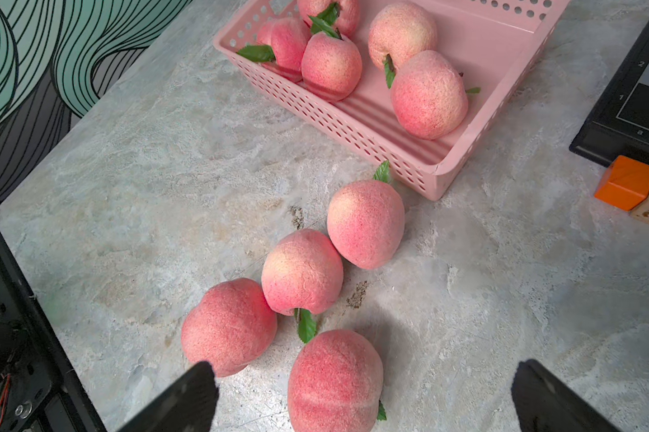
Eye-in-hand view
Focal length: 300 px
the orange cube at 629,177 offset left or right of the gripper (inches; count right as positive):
+9
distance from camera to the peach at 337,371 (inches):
9
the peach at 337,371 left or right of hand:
left
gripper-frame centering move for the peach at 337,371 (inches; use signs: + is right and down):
[-1, +4]
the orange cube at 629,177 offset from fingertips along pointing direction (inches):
7
